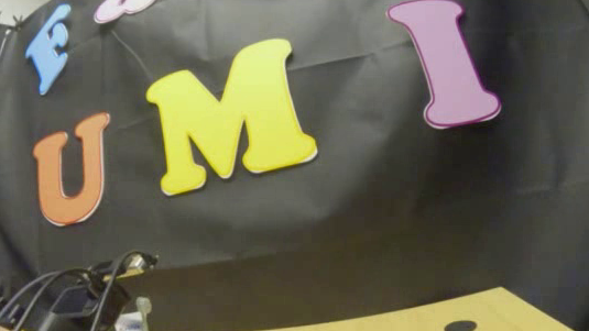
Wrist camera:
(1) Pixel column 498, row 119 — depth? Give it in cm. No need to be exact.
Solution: 58 cm
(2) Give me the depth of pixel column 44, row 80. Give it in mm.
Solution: 949 mm
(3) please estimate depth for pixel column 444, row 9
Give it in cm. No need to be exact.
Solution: 62 cm
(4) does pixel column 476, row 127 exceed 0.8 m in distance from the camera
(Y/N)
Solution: N
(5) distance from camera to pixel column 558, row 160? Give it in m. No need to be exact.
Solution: 0.54 m
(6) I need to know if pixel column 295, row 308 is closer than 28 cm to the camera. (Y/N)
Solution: N
